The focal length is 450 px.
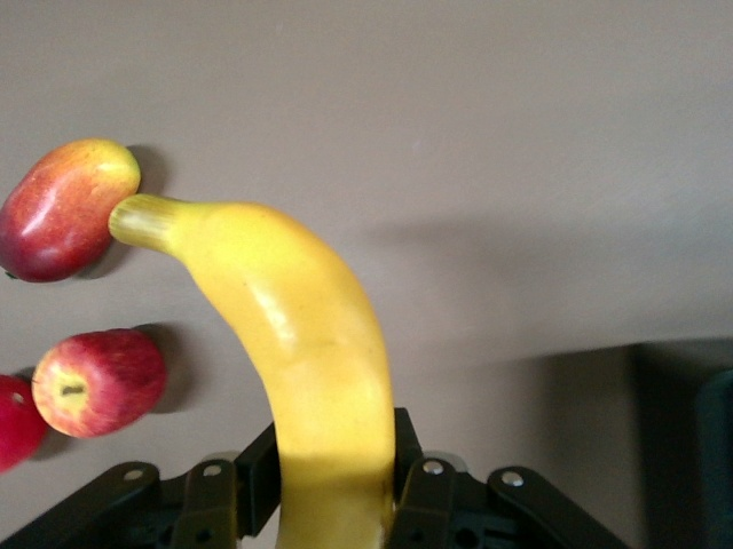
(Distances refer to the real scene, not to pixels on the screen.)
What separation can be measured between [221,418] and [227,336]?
61 millimetres

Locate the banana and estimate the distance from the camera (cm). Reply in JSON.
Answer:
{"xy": [309, 343], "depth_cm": 11.7}

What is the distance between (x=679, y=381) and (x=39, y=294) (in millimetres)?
438

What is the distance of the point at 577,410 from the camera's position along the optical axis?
279 mm

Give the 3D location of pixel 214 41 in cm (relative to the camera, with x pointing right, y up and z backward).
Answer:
(-11.2, 17.1, -31.7)

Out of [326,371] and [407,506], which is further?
[326,371]

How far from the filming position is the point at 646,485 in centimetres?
26.6

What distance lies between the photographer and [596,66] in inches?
10.63

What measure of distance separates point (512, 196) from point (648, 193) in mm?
80

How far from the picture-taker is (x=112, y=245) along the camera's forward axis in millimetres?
338

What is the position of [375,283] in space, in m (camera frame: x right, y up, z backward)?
(0.003, -0.002, -0.300)

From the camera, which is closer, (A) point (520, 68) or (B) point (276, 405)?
(B) point (276, 405)

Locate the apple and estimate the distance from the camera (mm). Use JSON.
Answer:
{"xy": [97, 382], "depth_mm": 272}

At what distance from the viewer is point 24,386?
33.8cm

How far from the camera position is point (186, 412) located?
13.05 inches

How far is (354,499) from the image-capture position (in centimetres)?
11.5

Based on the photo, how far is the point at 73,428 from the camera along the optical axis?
27.6 centimetres

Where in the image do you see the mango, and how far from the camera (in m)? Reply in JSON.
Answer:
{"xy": [62, 208], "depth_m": 0.286}

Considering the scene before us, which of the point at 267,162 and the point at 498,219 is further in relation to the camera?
the point at 267,162

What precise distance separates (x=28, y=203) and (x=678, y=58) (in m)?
0.413
